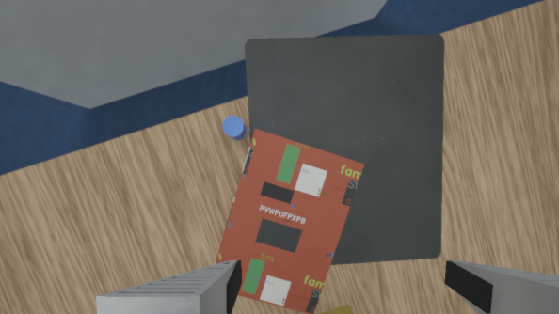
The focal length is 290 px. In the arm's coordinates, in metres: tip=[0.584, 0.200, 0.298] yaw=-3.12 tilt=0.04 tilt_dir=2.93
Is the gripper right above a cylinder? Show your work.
Cylinder: pixel (234, 127)
Spot straight below the gripper: (298, 205)
Offset right in the image ≈ -0.081 m
Offset up in the image ≈ 0.099 m
Image right, in the arm's axes = (cos(yaw), sin(yaw)) = (cos(-3.12), sin(-3.12)) = (-1.000, -0.022)
Image up, in the arm's axes = (-sin(yaw), cos(yaw)) = (0.022, -1.000)
Move = offset right × image right + offset up × image up = -0.081 × (-1.000, -0.022) + 0.099 × (0.022, -1.000) = (0.083, -0.097) m
New position = tip + move = (0.584, 0.200) + (0.083, -0.097) = (0.667, 0.103) m
Length of the move = √(0.083² + (-0.097)²) = 0.128 m
Lined up (within 0.02 m)? 0.128 ≥ 0.02, so no
